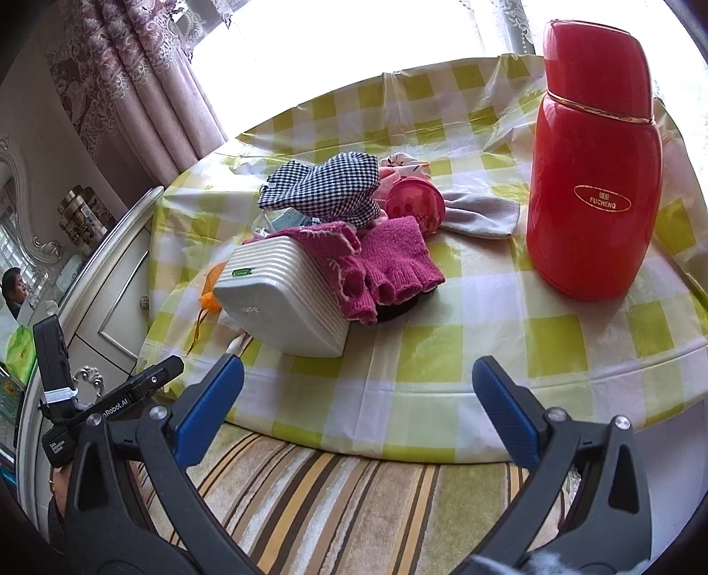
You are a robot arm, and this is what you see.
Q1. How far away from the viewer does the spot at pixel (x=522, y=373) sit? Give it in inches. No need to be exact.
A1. 7in from the camera.

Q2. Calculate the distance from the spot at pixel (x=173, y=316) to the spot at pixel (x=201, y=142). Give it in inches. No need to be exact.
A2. My estimate is 16in.

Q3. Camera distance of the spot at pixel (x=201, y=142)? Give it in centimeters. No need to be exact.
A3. I'd estimate 51cm.

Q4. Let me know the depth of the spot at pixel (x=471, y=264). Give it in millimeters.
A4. Close to 271mm.

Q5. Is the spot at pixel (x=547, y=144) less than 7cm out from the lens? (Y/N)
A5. N

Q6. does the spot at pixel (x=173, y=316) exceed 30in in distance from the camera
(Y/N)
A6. N

